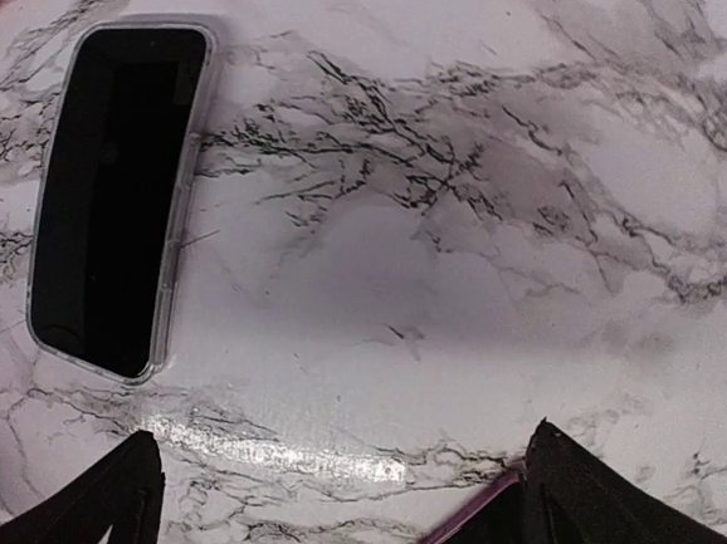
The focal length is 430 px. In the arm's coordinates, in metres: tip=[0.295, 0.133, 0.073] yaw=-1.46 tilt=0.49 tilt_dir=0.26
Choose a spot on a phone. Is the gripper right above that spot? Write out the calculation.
Phone: at (142, 76)
Where the gripper would land: (357, 380)
Gap right in the picture ≈ -0.086 m
Gap up in the picture ≈ 0.122 m
Picture right, in the arm's axes = (cos(yaw), sin(yaw)) = (cos(-1.46), sin(-1.46)) = (0.111, -0.994)
Picture up, in the arm's axes = (-sin(yaw), cos(yaw)) = (0.994, 0.111)
Move = gap right × picture right + gap up × picture up = -0.086 × (0.111, -0.994) + 0.122 × (0.994, 0.111) = (0.112, 0.099) m
Target = tip + move = (0.295, 0.133) + (0.112, 0.099) = (0.407, 0.232) m
Length of the move = √(0.112² + 0.099²) = 0.149 m
Lined up (within 0.02 m)? 0.149 ≥ 0.02, so no
